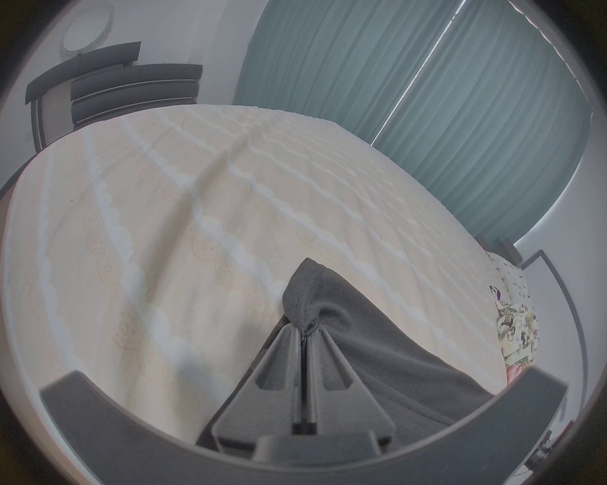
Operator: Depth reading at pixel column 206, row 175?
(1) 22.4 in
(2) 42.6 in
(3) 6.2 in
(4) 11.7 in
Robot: (3)
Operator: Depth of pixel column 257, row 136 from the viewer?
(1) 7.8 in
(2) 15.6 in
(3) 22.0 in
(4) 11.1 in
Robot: (4)
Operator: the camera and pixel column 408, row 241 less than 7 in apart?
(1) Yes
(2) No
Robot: (2)
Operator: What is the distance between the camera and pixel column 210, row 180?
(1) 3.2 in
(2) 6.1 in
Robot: (2)
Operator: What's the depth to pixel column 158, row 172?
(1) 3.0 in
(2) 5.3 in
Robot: (2)
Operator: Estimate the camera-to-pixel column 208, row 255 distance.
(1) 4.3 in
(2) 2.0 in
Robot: (1)
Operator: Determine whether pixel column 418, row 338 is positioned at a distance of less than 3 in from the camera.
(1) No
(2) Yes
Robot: (1)
